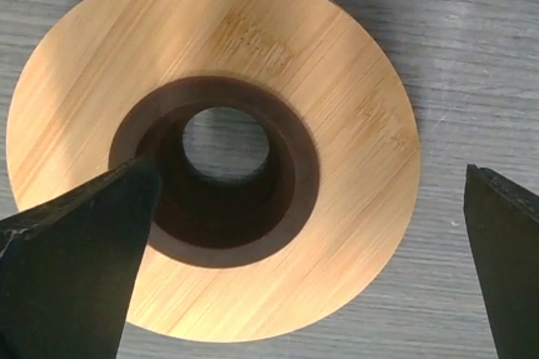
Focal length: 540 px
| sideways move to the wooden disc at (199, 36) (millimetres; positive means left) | +29 |
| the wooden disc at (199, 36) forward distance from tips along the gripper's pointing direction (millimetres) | 27 |
